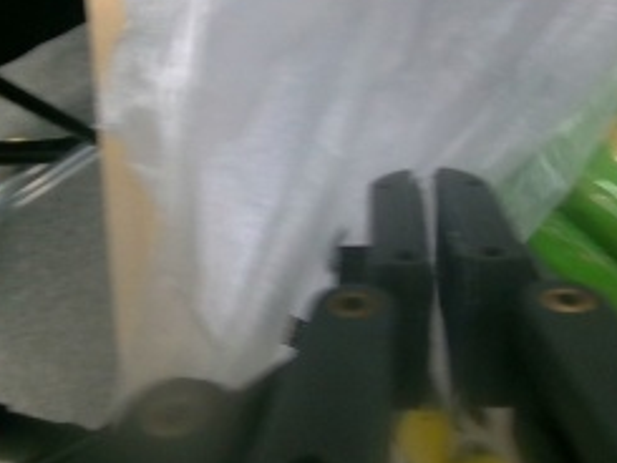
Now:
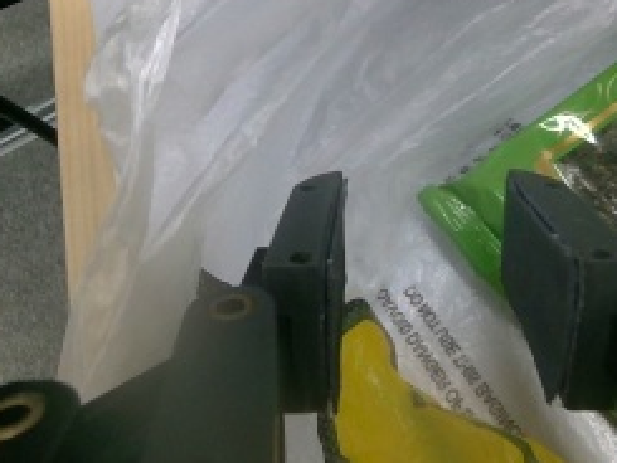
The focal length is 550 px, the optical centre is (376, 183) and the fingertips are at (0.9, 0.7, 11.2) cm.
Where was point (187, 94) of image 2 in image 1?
[225, 99]
